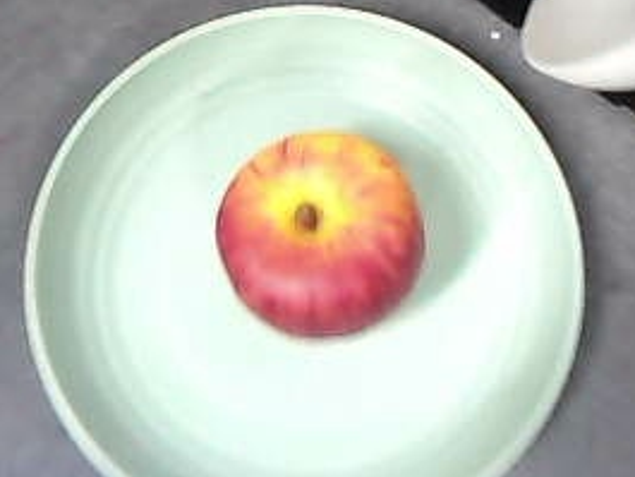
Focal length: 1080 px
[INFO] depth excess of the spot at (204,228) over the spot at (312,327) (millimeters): 55
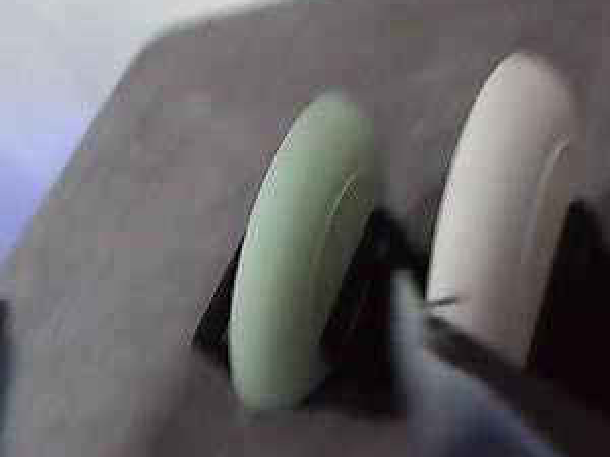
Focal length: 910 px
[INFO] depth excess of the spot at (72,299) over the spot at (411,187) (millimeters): 177
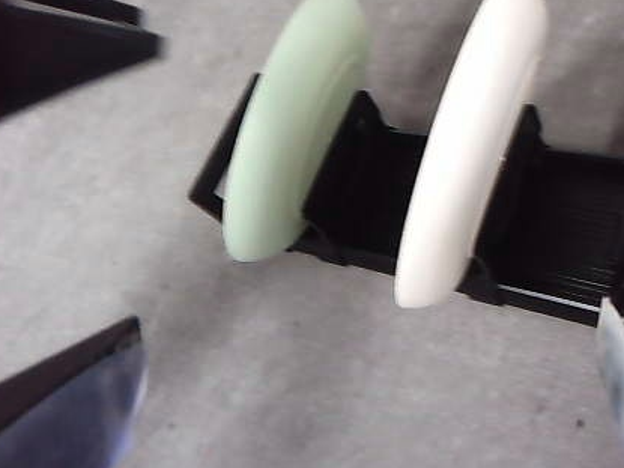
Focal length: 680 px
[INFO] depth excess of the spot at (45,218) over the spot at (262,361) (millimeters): 211
